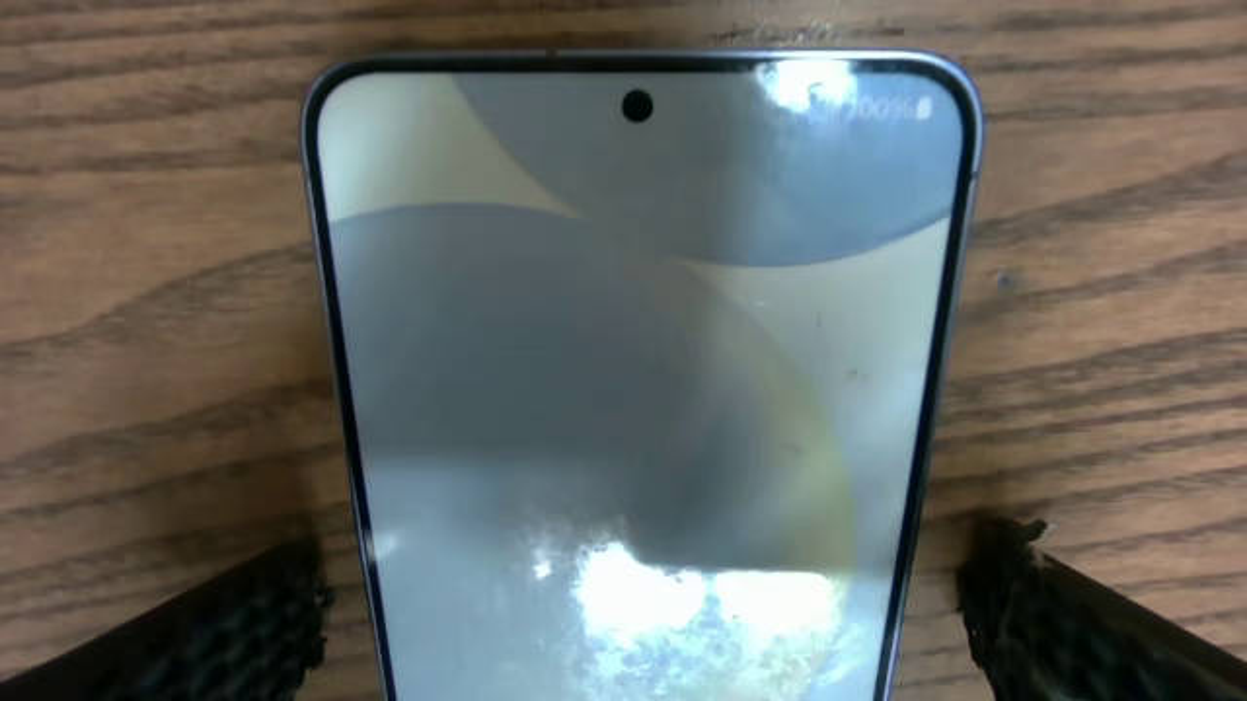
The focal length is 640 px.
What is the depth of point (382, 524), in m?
0.085
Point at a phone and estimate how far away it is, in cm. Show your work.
Pixel: (643, 234)
Opposite edges: (336, 375), (940, 375)
Span in pixels = 940 - 336 = 604 px
True span ≈ 7.5 cm
Depth = focal length × true span / span in pixels = 640 × 7.5 / 604 = 7.9 cm
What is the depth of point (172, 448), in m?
0.090
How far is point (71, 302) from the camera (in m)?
0.084
